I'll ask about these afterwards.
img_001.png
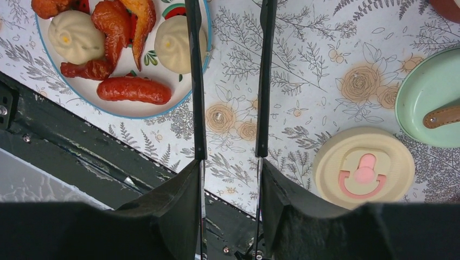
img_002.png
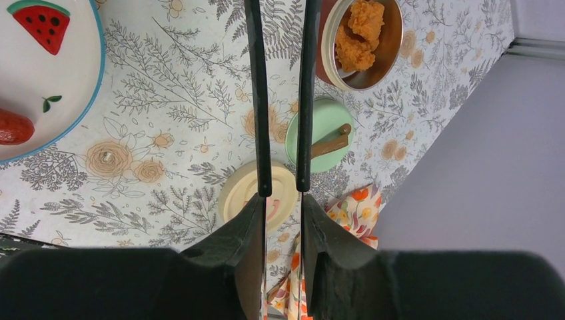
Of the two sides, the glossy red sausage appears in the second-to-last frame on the left.
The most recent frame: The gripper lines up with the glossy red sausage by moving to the left.
